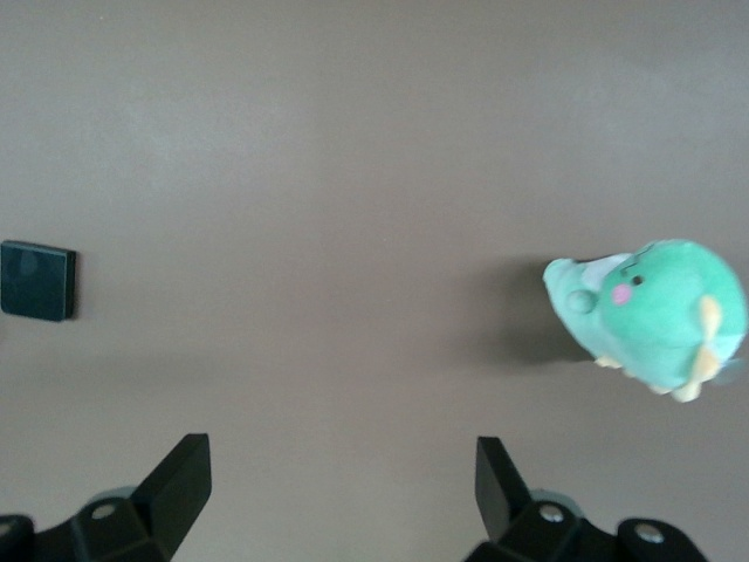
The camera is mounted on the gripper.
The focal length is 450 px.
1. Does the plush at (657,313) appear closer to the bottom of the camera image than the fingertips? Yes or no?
no
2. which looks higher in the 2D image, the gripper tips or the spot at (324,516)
the gripper tips
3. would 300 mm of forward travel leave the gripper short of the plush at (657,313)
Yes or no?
no
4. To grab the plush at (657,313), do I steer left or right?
right
